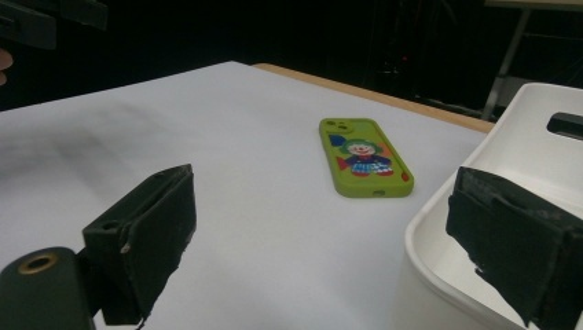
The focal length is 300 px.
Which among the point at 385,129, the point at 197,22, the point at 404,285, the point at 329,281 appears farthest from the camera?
the point at 197,22

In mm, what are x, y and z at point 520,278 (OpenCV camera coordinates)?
(52, 26, 67)

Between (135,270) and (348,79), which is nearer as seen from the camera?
(135,270)

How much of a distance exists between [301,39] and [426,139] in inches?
54.07

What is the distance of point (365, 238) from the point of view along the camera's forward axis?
23.8cm

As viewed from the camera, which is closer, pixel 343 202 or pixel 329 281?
pixel 329 281

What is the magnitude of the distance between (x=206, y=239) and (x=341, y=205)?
0.120 metres

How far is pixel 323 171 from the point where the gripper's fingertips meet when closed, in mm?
208

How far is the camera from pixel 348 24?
58.10 inches

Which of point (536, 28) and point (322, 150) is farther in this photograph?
point (536, 28)

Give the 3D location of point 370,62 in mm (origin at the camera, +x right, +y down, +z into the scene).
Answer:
(417, -534, 1564)

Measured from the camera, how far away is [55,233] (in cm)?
24.1

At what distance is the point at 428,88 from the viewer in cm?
201.4

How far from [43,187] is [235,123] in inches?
8.78

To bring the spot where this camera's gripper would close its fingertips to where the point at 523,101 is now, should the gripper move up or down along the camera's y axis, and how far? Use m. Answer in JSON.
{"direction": "up", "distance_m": 0.063}

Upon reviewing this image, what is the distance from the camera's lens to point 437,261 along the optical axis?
210 millimetres

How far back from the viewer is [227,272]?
21.0cm

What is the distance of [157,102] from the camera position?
47.6cm

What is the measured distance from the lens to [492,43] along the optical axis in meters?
1.713

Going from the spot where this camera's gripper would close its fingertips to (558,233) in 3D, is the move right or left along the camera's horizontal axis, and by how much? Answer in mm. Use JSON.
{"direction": "right", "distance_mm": 43}

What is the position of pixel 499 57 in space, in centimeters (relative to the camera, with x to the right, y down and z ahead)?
(121.5, -62.4, 172.5)

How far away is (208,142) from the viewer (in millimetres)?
368

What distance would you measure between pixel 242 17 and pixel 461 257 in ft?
4.570

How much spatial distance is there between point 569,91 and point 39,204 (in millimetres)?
481

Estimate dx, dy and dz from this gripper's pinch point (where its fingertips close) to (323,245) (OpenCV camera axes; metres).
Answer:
(0.017, 0.057, 0.120)

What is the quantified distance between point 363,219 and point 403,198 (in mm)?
51

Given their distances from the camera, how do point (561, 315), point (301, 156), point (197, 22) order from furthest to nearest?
point (197, 22) → point (301, 156) → point (561, 315)
